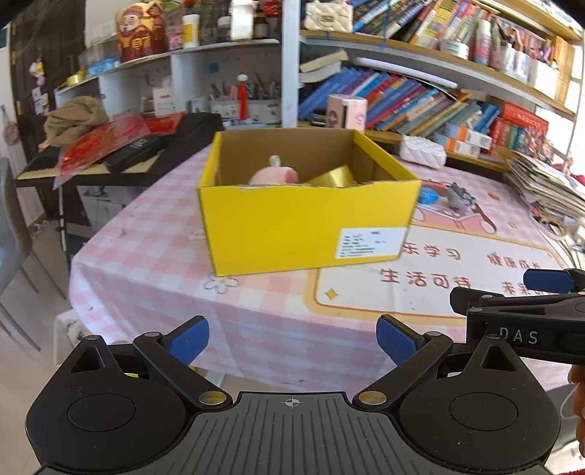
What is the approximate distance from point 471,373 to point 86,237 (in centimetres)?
131.9

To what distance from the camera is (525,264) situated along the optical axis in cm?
34.2

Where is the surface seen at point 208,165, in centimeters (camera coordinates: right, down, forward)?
(-9.2, -9.5, 27.6)

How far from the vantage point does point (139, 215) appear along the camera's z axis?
0.411 m

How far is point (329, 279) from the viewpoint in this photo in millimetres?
312

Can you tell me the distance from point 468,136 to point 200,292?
78.5 cm

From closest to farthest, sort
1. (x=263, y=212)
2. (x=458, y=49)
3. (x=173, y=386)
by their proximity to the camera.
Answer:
(x=173, y=386), (x=263, y=212), (x=458, y=49)

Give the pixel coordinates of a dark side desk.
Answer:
(125, 179)

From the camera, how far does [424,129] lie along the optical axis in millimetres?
684

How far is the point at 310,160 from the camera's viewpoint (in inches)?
17.50

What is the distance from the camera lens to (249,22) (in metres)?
0.492

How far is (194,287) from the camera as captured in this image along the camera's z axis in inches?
11.61

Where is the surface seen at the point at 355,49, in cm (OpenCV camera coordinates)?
(18.3, -60.0, 62.6)

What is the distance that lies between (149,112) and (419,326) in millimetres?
1116

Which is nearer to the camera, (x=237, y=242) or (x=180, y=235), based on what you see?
(x=237, y=242)

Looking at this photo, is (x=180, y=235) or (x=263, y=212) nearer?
(x=263, y=212)

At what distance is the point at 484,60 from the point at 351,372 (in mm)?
833

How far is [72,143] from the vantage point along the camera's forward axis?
68.3 centimetres
